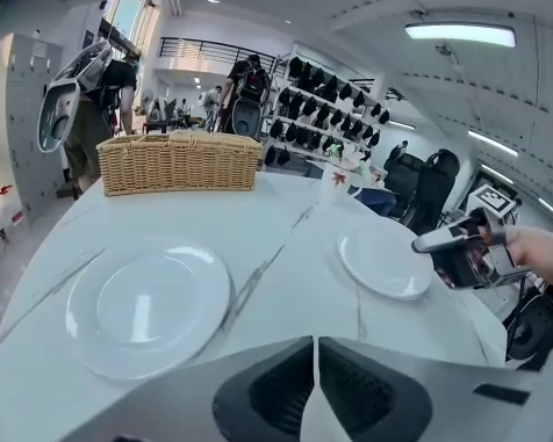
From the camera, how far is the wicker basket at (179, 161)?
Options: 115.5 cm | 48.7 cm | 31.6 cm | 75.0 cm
31.6 cm

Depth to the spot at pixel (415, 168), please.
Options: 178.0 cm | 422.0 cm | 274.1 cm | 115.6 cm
178.0 cm

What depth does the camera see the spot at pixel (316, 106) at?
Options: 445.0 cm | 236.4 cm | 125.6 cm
236.4 cm

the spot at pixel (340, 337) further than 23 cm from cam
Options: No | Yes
No

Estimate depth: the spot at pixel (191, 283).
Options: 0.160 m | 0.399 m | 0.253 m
0.160 m

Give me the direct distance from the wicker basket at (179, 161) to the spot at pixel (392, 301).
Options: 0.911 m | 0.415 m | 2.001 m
0.415 m

